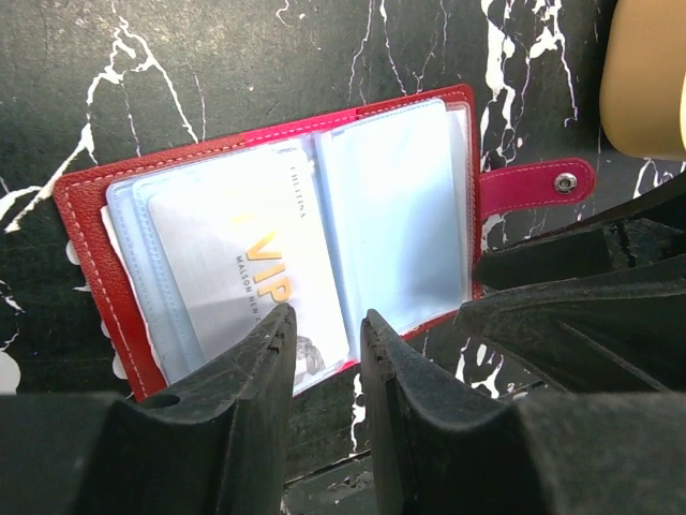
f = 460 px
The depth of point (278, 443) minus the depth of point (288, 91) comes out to -5.1cm.
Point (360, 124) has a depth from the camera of 16.6cm.
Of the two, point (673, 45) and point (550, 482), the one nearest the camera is point (550, 482).
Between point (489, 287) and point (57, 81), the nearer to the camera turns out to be point (57, 81).
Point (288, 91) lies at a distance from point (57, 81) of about 6.9cm.
